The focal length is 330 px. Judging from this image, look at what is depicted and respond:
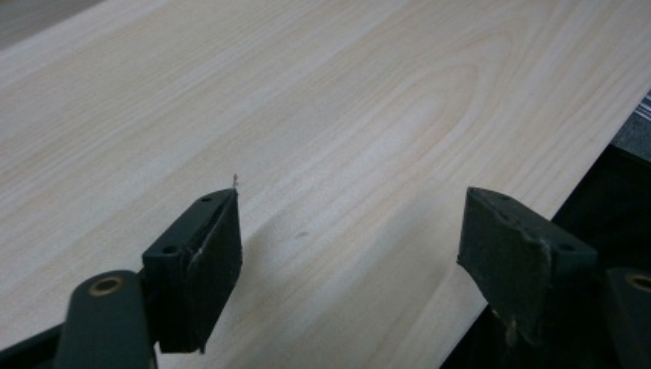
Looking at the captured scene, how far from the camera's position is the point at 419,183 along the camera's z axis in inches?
4.95

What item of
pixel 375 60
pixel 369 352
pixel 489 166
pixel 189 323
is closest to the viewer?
pixel 189 323

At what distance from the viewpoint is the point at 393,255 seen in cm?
11.4

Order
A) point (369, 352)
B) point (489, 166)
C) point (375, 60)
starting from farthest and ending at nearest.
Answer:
1. point (375, 60)
2. point (489, 166)
3. point (369, 352)

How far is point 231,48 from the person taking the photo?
0.495 feet

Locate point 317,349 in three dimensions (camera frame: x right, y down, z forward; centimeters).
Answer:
(-0.3, 5.0, 10.2)

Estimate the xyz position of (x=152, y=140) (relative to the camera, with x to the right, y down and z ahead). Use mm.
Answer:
(-68, -17, 130)

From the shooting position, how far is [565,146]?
0.442 feet

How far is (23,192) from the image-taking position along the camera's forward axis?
4.69 inches

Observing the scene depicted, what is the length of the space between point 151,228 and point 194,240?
0.06 metres

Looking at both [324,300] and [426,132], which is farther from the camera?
[426,132]

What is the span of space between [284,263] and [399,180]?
0.05m

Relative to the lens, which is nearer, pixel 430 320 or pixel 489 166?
pixel 430 320

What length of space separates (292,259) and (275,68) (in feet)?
0.28

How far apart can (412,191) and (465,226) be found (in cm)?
3.6

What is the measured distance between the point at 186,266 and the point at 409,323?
0.07 metres

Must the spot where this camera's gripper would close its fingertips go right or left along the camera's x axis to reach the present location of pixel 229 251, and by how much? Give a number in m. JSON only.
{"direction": "left", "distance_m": 0.034}

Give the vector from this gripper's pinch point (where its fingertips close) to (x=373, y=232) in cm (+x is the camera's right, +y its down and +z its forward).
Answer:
(0.7, 0.9, 0.4)

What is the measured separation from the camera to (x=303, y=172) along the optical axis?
0.13m

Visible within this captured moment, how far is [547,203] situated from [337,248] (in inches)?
3.19

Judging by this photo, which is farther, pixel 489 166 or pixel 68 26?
pixel 68 26

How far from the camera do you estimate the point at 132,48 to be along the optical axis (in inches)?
5.87

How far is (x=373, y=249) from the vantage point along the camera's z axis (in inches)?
4.53

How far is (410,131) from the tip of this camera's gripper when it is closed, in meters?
0.04

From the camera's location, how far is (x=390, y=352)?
102 millimetres

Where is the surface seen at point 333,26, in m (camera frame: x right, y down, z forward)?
(0.004, -0.075, 0.158)

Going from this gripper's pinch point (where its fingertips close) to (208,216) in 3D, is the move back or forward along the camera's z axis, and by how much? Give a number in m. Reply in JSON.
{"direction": "back", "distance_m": 0.037}
